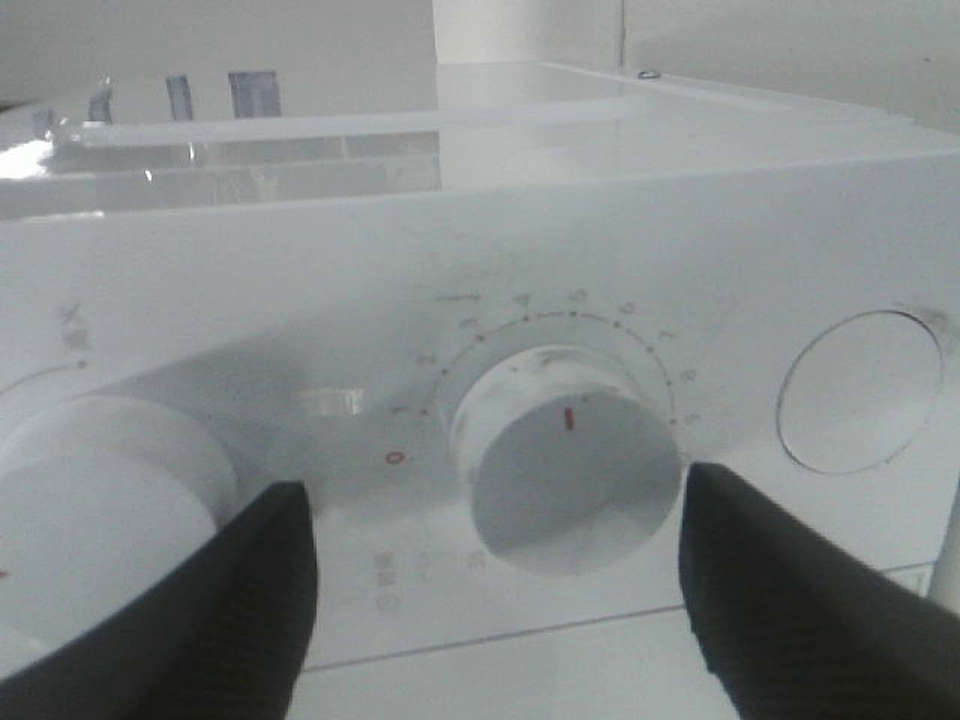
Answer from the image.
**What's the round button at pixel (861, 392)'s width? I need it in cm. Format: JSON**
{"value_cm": 3.5}

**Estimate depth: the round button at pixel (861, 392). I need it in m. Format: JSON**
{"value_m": 0.145}

